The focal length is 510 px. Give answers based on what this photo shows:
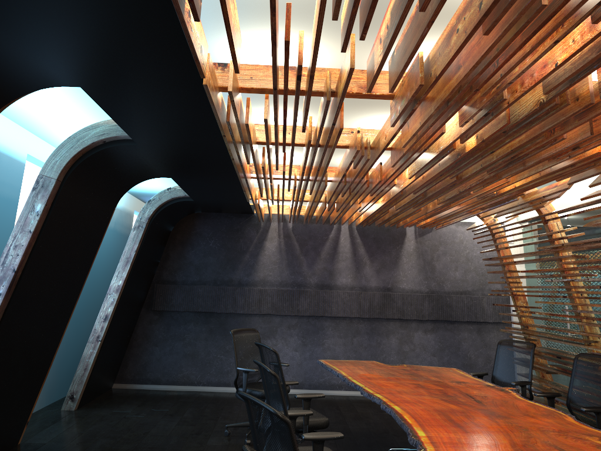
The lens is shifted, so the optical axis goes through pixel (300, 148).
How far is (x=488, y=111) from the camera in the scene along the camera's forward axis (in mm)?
3333

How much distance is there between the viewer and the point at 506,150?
4300 mm

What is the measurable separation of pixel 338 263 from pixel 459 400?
189 inches

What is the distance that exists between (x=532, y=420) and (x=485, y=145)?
2.22 metres

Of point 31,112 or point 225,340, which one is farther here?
point 225,340

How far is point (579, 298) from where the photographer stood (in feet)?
18.9

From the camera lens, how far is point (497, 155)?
177 inches

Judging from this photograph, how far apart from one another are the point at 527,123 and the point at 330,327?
6.65 meters

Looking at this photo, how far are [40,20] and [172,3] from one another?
2.96 feet

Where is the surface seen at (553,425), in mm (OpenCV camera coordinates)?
(1949, 2132, 3961)

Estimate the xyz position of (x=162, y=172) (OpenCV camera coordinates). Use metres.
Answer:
(-1.64, 0.29, 6.14)

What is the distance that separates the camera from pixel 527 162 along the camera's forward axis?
4660 millimetres

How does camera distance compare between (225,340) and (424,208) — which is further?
(225,340)

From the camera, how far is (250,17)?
11.7 ft

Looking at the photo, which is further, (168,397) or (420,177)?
(168,397)

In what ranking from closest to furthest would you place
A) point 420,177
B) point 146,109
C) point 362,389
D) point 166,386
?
point 146,109, point 362,389, point 420,177, point 166,386

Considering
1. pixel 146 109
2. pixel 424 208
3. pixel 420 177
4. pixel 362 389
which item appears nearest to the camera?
pixel 146 109

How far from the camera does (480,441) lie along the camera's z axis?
3460 millimetres

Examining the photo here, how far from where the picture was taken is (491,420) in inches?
160

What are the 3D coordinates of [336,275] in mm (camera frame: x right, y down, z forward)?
(660, 2319, 9415)

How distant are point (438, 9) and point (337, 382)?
324 inches

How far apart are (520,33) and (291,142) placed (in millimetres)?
2197

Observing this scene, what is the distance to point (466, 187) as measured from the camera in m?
5.81
